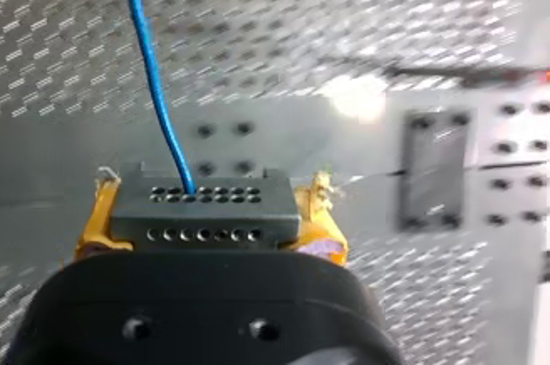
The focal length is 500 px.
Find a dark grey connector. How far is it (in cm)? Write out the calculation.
Pixel: (202, 220)
Opposite edges: (113, 208), (299, 215)
Size in pixels = sqrt((299 - 113)^2 + (215 - 208)^2) = 186 px
Physical size: about 4.3 cm
Depth = focal length * physical size / size in pixels = 500 * 4.3 / 186 = 11.6 cm
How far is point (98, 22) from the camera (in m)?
0.37
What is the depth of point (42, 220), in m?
0.40
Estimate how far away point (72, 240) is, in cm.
40.3
